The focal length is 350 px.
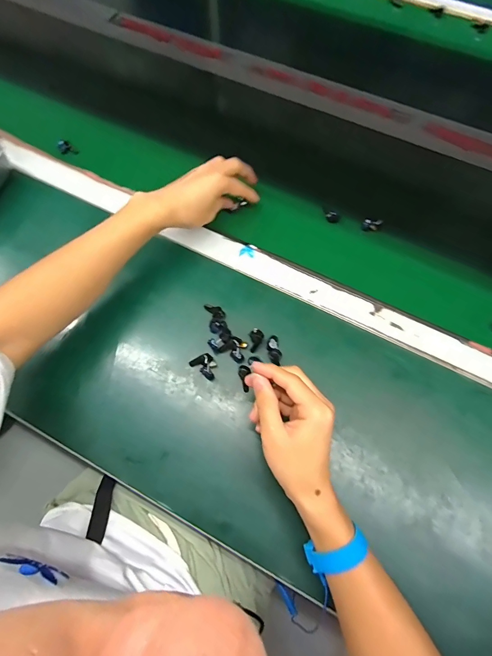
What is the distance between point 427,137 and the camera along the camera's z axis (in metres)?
0.624

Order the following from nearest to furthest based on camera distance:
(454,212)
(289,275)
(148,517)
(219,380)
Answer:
(219,380) → (289,275) → (148,517) → (454,212)

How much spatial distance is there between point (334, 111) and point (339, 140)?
0.099 meters

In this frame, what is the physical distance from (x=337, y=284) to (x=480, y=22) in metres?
0.665

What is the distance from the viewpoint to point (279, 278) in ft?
1.580

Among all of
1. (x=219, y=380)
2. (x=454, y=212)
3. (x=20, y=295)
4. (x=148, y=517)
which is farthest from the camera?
(x=454, y=212)

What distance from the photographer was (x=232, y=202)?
512 millimetres

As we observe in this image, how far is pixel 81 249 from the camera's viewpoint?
1.275 ft

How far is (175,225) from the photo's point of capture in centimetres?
43.6

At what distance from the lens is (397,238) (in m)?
0.782

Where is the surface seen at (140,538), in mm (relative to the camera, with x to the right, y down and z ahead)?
(-151, 303, 503)

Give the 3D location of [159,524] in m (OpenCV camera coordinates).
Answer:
(-0.131, 0.297, 0.528)

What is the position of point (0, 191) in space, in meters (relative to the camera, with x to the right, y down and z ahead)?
(-0.371, -0.207, 0.529)

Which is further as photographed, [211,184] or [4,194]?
[4,194]

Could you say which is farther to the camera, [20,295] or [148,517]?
[148,517]

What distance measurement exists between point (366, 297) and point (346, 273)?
1.214 feet

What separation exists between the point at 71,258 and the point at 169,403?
0.199 meters

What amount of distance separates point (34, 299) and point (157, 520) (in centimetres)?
37.2

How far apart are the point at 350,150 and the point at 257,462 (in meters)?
0.688

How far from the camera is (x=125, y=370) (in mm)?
437

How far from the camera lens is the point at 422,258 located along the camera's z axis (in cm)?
75.6

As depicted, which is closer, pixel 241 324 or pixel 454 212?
pixel 241 324

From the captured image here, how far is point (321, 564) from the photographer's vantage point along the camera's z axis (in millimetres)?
327
